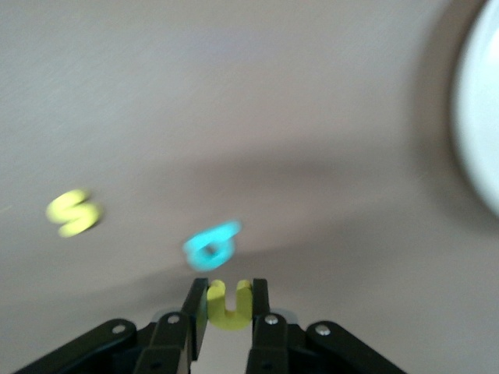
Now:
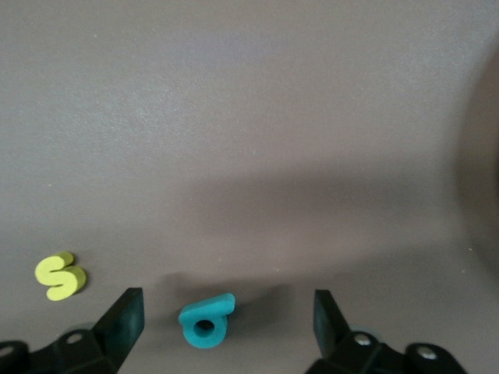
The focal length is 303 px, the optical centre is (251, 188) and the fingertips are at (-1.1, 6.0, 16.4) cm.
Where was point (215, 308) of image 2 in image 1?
[221, 232]
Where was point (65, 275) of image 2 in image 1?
[80, 211]
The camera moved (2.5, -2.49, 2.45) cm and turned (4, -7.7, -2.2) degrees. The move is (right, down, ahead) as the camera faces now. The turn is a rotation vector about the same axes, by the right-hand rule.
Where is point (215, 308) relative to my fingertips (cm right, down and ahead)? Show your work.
In image 1: (221, 232)
Lens distortion: small
With the camera's turn undone = (221, 232) rotated by (-4, 7.7, 2.2) degrees = (260, 253)
Disparity in y = 253 - 308 = -55 px
Pixels from centre = 253 - 188 = 65 px
Depth = (focal length * move down - pixels from centre * move ahead) / disparity = (303 * (-2.49) - 65 * 2.45) / (-55) = (-754.47 - 159.25) / (-55) = -913.72 / (-55) = 16.6 cm
Right of the camera = (x - centre x) * depth / focal length = (215 - 251) * 16.6 / 303 = -2.0 cm
Down from the camera = (y - centre y) * depth / focal length = (308 - 188) * 16.6 / 303 = 6.6 cm
From the fingertips = (right, down, depth) - fingertips = (-2.0, 6.6, 16.6) - (-1.1, 6.0, 16.4) = (-0.9, 0.6, 0.2) cm
Is that point where the fingertips would close? yes
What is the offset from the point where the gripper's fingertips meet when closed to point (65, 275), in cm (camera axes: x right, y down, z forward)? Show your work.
In image 1: (80, 211)
Lens distortion: small
With the camera's turn undone = (80, 211) rotated by (-4, 7.7, 2.2) degrees = (128, 225)
Disparity in x = 128 - 65 = 63 px
Pixels from centre = 128 - 251 = -123 px
Depth = (focal length * move right - pixels from centre * move ahead) / disparity = (303 * 2.5 - (-123) * 2.45) / 63 = (757.5 - (-301.35)) / 63 = 1058.85 / 63 = 16.8 cm
Right of the camera: about -10.5 cm
Down from the camera: about 4.9 cm
From the fingertips = (right, down, depth) - fingertips = (-10.5, 4.9, 16.8) - (-1.1, 6.0, 16.4) = (-9.4, -1.1, 0.4) cm
Is that point where the fingertips would close? no
